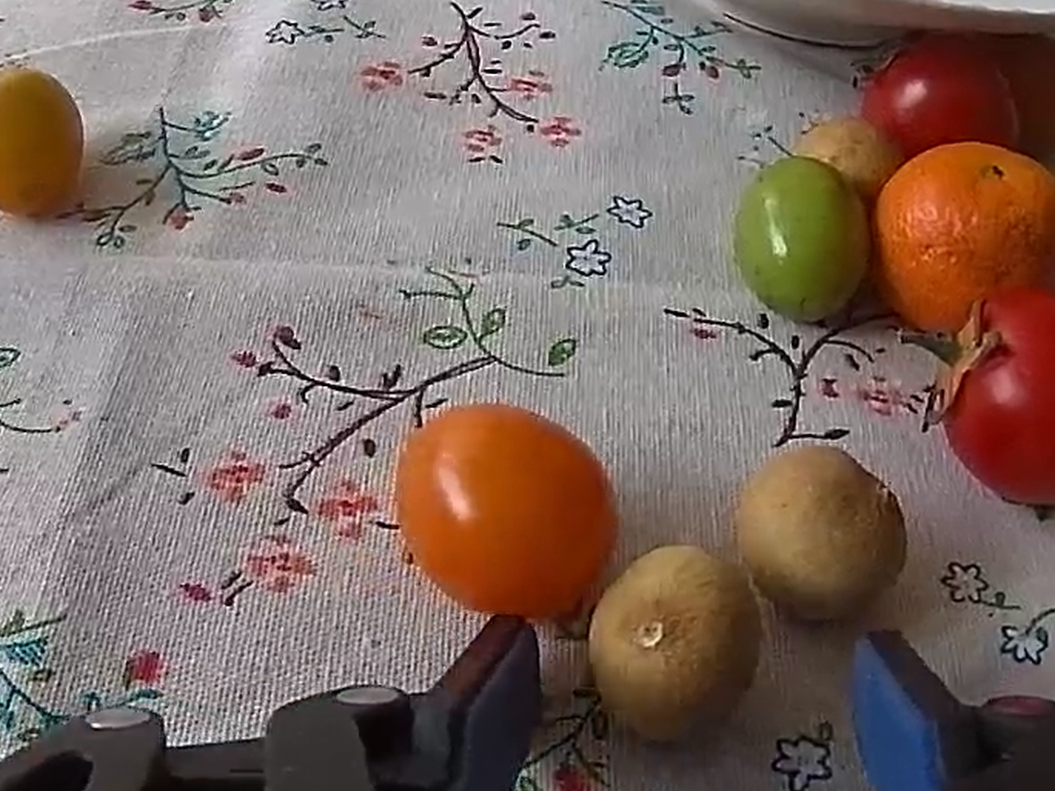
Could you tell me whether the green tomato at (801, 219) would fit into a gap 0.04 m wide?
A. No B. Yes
B
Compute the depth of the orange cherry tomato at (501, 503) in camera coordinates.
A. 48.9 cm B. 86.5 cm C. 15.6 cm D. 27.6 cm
C
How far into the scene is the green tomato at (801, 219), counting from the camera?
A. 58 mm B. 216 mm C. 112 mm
B
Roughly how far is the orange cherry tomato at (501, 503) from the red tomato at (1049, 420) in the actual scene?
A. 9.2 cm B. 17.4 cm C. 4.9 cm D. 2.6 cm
A
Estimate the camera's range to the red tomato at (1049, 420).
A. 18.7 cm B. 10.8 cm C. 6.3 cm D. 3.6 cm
A
